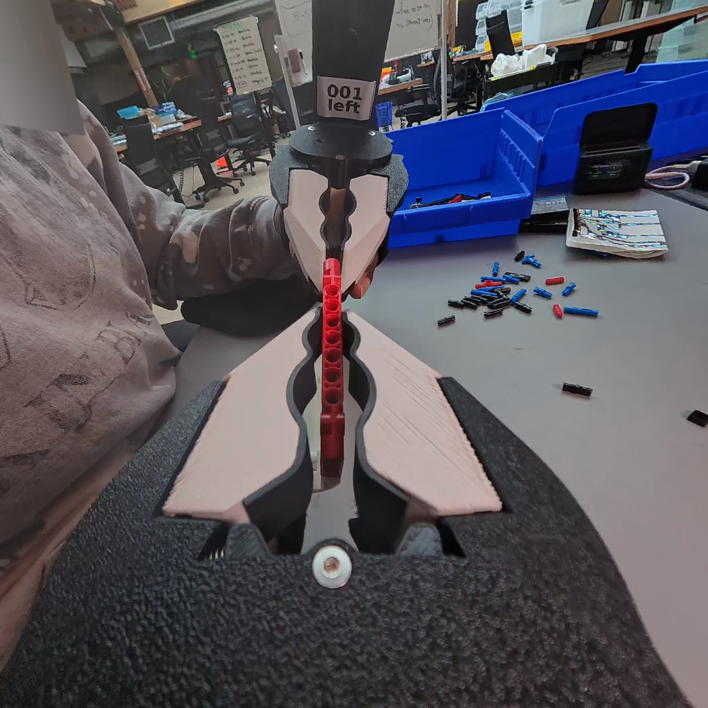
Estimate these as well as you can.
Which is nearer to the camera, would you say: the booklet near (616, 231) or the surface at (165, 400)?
The surface at (165, 400).
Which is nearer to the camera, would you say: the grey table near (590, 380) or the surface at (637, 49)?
The grey table near (590, 380).
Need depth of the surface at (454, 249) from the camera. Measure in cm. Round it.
43 centimeters.
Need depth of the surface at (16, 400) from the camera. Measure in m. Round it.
0.18 meters.
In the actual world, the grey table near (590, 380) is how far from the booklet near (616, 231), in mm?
224 millimeters.
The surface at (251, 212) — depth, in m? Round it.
0.36 meters.
